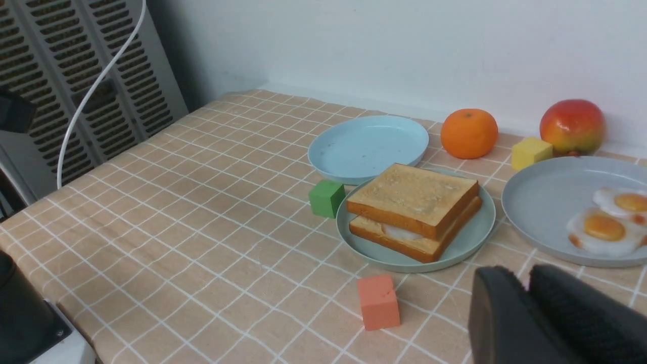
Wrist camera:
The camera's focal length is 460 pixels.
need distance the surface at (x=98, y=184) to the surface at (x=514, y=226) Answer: 674 mm
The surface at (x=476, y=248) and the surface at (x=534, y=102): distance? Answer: 298 mm
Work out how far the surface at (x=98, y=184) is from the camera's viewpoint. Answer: 797 mm
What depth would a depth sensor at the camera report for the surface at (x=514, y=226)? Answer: 500 mm
